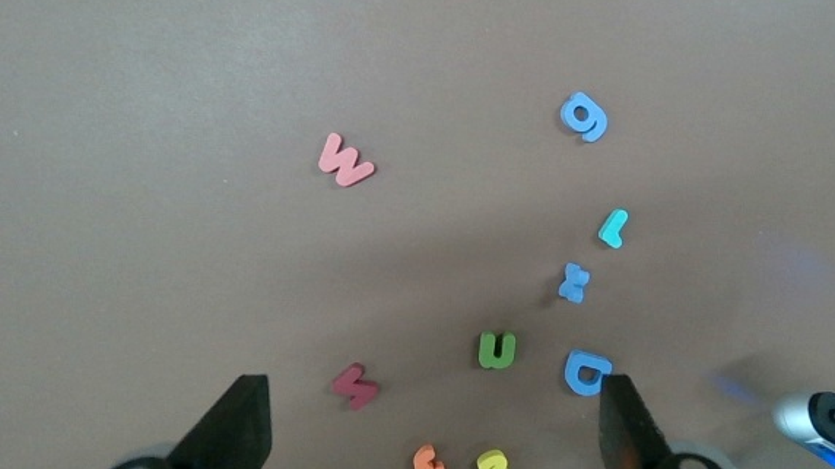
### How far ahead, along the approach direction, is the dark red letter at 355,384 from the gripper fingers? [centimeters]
Around 20.1 centimetres to go.

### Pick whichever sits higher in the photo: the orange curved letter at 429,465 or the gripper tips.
The gripper tips are higher in the photo.

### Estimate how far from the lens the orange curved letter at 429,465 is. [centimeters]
About 38.6 centimetres from the camera.

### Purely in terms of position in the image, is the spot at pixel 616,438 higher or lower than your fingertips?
The spot at pixel 616,438 is lower in the image.

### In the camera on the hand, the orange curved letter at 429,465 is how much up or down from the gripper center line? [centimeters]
15.8 centimetres down.

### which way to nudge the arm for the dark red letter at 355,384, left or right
Left.

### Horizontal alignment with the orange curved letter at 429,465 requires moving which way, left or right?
The orange curved letter at 429,465? left.

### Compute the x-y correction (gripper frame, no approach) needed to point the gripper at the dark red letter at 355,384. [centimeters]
It's 6.7 centimetres left and 9.6 centimetres down in the gripper's frame.

